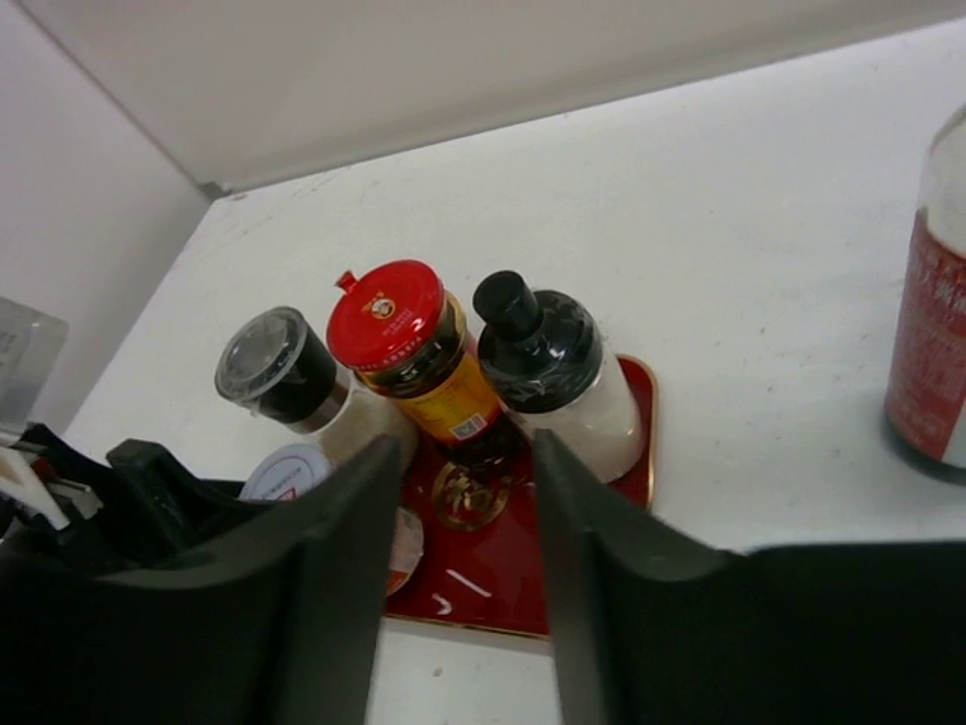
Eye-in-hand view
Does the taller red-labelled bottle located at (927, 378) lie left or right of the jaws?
right
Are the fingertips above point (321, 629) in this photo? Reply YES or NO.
YES
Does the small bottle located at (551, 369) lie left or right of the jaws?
right
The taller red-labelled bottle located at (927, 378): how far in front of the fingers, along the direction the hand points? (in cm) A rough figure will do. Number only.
6
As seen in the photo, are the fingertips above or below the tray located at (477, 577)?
above
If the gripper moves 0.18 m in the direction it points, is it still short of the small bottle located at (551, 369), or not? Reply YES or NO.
NO
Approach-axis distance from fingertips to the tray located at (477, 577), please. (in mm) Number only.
47
